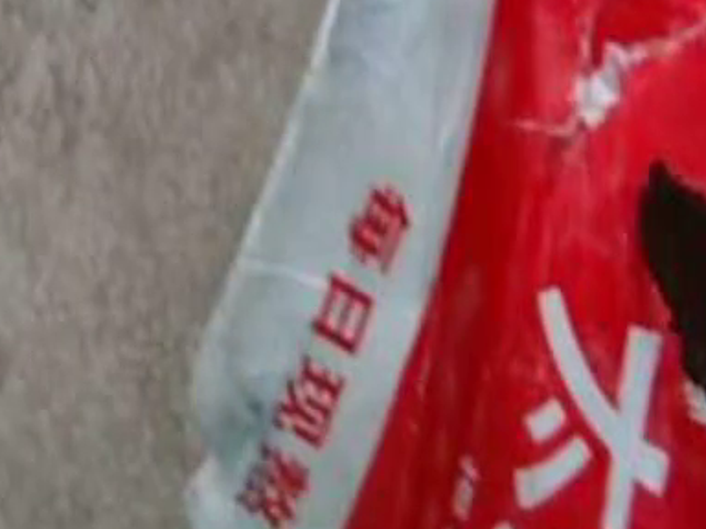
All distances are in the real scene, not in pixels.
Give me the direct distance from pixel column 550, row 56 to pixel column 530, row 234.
1.8 centimeters
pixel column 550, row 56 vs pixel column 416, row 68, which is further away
Pixel column 550, row 56
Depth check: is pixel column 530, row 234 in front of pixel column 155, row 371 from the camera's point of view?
Yep
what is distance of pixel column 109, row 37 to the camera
18.0 centimeters
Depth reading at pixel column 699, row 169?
12.3 centimeters
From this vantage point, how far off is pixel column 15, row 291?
18.3 centimeters
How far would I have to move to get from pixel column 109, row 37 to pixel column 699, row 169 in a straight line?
11.3 centimeters
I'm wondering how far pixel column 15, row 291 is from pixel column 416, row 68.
11.5 centimeters
